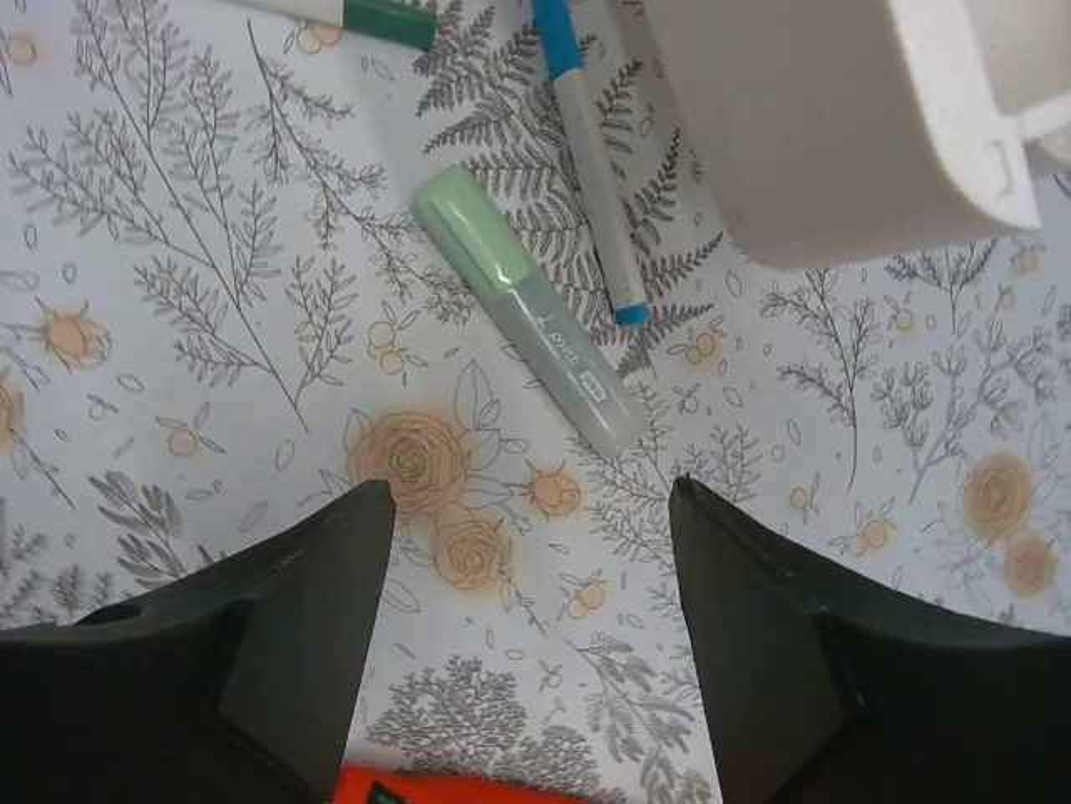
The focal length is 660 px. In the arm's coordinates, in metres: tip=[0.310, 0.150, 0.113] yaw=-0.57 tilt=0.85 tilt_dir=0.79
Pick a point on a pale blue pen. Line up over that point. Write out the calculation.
Pale blue pen: pixel (611, 235)
Where the gripper would land: (472, 447)
Offset right in the image ≈ 0.050 m
Offset up in the image ≈ 0.078 m
Image right, in the arm's axes = (cos(yaw), sin(yaw)) = (cos(-0.57), sin(-0.57)) = (0.842, -0.540)
Image up, in the arm's axes = (-sin(yaw), cos(yaw)) = (0.540, 0.842)
Move = offset right × image right + offset up × image up = 0.050 × (0.842, -0.540) + 0.078 × (0.540, 0.842) = (0.084, 0.039) m
Goal = tip + move = (0.310, 0.150) + (0.084, 0.039) = (0.394, 0.189) m
Distance to move = √(0.084² + 0.039²) = 0.093 m
Lined up already (within 0.02 m)? 0.093 ≥ 0.02, so no
